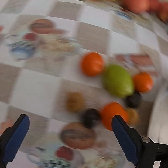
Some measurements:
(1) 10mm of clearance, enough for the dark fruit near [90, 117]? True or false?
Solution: false
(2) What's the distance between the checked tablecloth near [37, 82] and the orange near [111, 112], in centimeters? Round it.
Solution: 11cm
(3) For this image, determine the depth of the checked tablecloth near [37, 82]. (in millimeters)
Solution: 169mm
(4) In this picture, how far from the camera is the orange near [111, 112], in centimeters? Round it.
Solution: 13cm
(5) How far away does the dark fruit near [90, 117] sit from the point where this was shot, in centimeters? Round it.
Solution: 14cm
